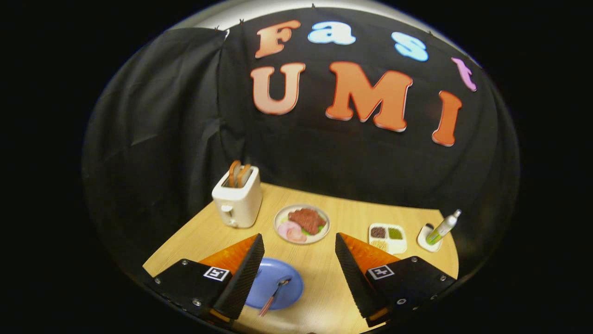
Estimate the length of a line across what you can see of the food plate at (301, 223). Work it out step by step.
Physical span ≈ 18.5 cm
Opposite edges: (274, 224), (330, 224)
Span in the image = 330 - 274 = 56 px
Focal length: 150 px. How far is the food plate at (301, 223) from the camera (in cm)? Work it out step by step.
Distance from the camera = focal length · physical span / span in the image = 150 · 18.5 / 56 = 49.6 cm
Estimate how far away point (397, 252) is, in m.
0.341
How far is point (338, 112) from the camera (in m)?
0.613
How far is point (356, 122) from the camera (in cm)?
60.4
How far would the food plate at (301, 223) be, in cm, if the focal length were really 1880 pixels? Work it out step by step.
Distance from the camera = focal length · physical span / span in the image = 1880 · 18.5 / 56 = 621.1 cm
